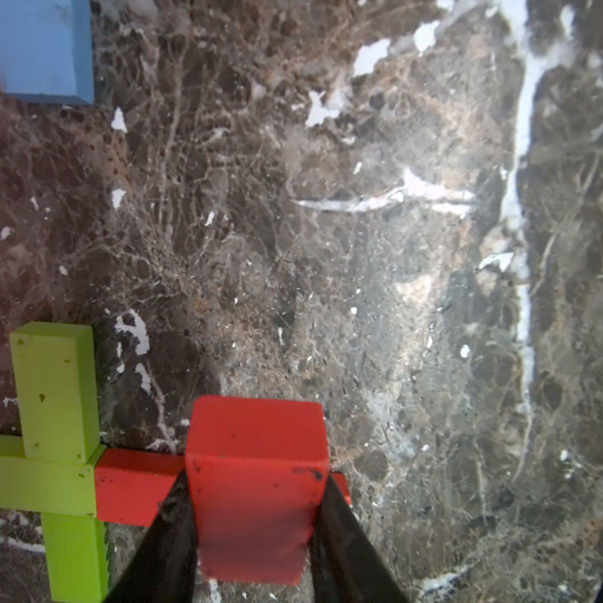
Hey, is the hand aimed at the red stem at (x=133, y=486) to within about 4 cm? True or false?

False

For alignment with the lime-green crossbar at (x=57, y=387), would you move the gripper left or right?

Looks like left.

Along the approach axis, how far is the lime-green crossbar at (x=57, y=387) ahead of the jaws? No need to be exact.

Approx. 5 cm.

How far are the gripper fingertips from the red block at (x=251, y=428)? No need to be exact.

Approximately 3 cm.

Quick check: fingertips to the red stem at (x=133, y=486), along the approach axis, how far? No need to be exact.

Roughly 4 cm ahead of the tips.

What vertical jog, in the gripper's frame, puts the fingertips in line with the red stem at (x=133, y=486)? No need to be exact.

The gripper should go 6 cm down.

